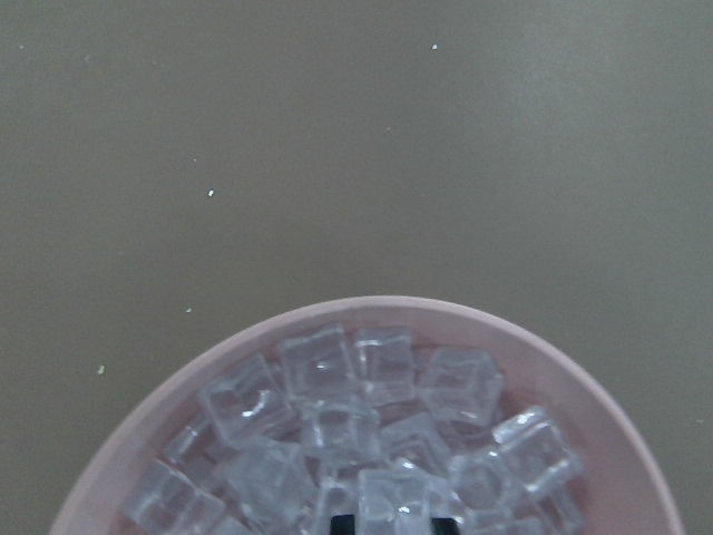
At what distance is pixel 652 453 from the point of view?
10.76 inches

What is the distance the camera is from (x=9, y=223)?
244 millimetres

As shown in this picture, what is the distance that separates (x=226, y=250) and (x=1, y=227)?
10.4 cm

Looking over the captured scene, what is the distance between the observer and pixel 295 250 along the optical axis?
0.264 meters

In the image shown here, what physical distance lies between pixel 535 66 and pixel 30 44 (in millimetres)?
277

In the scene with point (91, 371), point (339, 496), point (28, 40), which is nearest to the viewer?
point (339, 496)

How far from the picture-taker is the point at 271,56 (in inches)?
11.15

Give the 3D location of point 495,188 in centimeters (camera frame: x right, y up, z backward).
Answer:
(7.7, 4.6, -29.0)

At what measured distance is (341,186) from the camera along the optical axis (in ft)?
0.903

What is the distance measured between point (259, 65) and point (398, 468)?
0.216 metres

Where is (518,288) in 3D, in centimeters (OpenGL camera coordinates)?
(8.7, -1.0, -28.0)

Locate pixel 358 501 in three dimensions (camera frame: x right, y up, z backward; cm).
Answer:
(0.0, -8.4, -19.0)

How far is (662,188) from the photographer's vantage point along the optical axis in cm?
30.7

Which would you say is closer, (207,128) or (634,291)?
(207,128)

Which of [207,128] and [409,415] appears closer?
[409,415]

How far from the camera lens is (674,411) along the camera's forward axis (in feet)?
0.919

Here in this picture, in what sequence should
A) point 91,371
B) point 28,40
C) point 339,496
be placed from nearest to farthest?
point 339,496 → point 91,371 → point 28,40

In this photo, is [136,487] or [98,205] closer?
[136,487]

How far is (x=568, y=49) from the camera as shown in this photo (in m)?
0.317

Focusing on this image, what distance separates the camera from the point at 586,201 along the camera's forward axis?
29.7 cm

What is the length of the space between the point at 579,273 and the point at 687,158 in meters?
0.108

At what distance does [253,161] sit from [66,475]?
17.0 centimetres

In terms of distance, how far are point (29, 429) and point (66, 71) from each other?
6.89 inches
